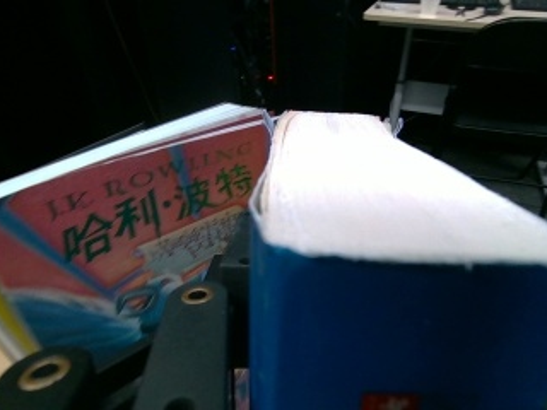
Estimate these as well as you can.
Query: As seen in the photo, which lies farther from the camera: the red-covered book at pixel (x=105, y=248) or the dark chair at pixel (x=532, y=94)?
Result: The dark chair
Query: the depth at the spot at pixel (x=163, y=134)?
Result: 22.5 cm
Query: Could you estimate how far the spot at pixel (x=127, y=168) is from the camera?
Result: 20.0 cm
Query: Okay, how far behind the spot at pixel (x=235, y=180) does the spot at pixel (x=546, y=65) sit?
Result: 88.5 cm
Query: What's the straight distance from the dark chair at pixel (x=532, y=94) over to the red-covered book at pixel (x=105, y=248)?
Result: 174.0 cm
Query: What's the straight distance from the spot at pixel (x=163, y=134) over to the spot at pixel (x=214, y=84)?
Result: 136.0 cm
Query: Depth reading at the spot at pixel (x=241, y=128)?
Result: 22.4 cm
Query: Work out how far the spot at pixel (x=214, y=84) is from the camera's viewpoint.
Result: 150.1 cm
